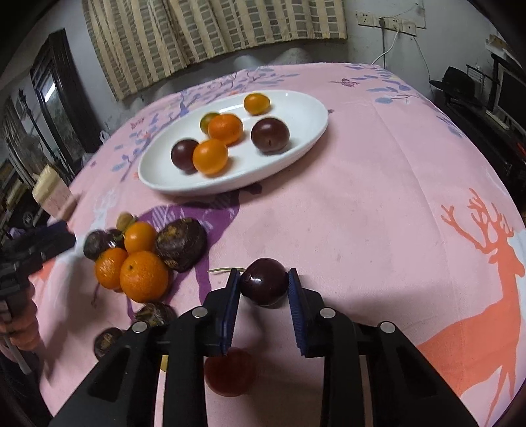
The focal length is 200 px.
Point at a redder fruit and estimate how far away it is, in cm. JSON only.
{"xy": [230, 373], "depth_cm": 8.2}
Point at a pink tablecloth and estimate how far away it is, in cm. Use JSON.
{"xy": [378, 204], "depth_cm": 14.8}
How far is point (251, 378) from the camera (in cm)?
8.4
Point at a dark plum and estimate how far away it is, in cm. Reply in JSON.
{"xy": [265, 286], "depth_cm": 11.0}
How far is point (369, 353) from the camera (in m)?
0.062
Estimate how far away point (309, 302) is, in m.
0.088
